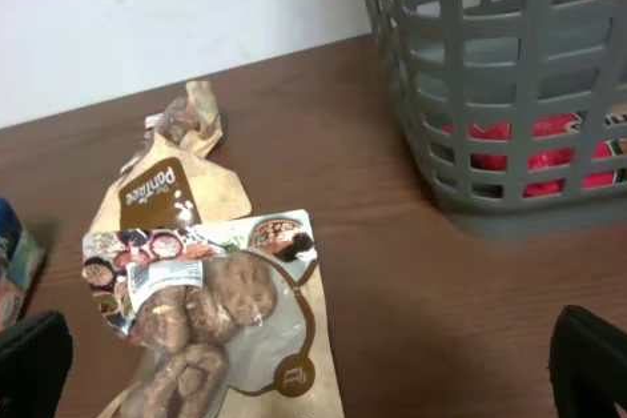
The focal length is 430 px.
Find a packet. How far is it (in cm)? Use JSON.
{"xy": [208, 289], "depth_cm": 25.8}
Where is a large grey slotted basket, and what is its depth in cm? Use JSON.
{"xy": [530, 31], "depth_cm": 17.2}
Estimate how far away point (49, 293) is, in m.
0.358
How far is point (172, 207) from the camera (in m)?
0.351
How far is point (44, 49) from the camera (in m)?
0.603
